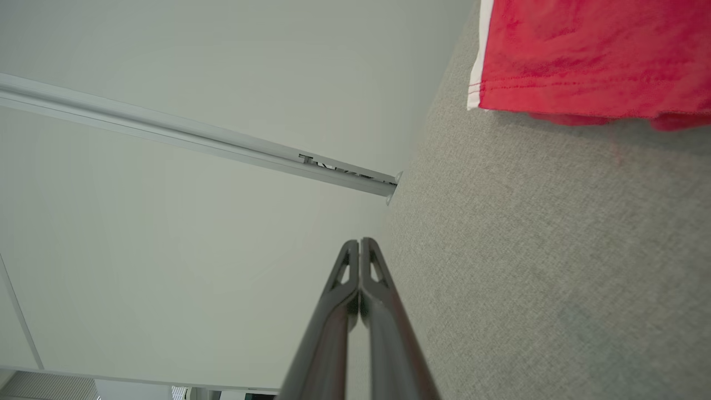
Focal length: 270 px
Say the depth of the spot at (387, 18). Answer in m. 0.537 m
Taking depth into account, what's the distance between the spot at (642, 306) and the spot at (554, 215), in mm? 67 mm
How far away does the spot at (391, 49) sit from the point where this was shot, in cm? 56.4 cm
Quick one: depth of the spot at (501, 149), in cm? 22.2 cm
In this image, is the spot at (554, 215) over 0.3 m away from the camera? no
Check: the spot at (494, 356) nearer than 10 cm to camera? no
